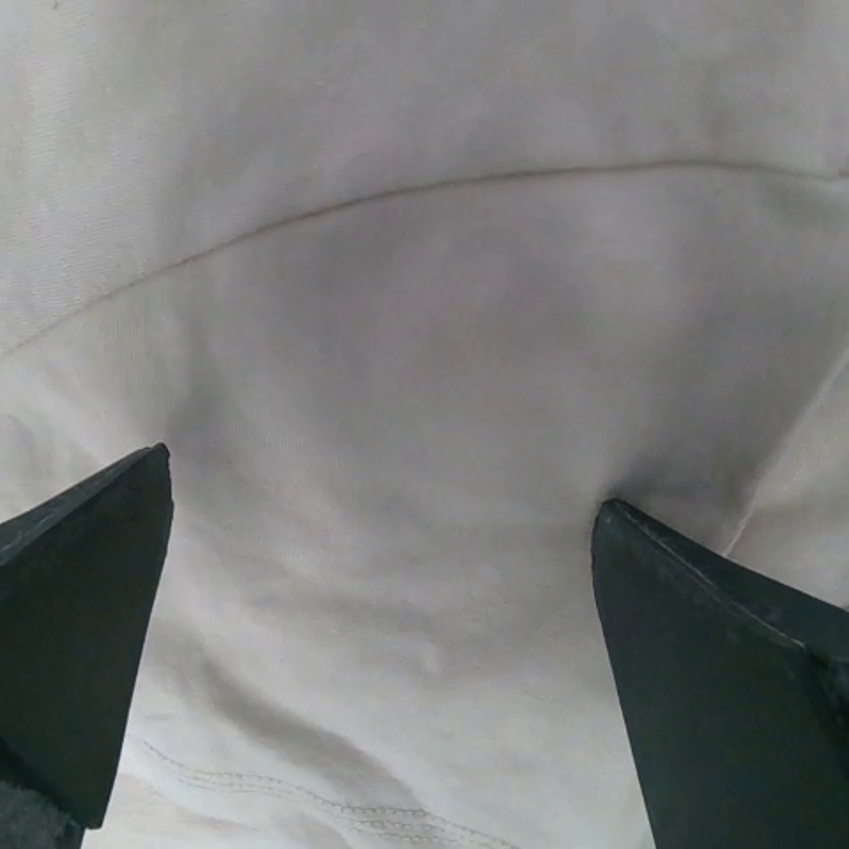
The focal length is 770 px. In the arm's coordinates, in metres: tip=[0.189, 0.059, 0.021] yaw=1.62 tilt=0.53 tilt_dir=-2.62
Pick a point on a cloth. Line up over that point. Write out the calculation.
Cloth: pixel (443, 257)
Spot straight below the gripper: (377, 504)
Error right in the image ≈ 0.010 m
Error up in the image ≈ 0.050 m
Image right, in the arm's axes = (cos(yaw), sin(yaw)) = (cos(1.62), sin(1.62)) = (-0.049, 0.999)
Image up, in the arm's axes = (-sin(yaw), cos(yaw)) = (-0.999, -0.049)
Move = error right · image right + error up · image up = 0.010 · (-0.049, 0.999) + 0.050 · (-0.999, -0.049) = (-0.050, 0.008) m
Target = tip + move = (0.189, 0.059) + (-0.050, 0.008) = (0.139, 0.067) m
Length of the move = √((-0.050)² + 0.008²) = 0.051 m
Lined up to begin with (within 0.02 m)? 0.051 ≥ 0.02, so no
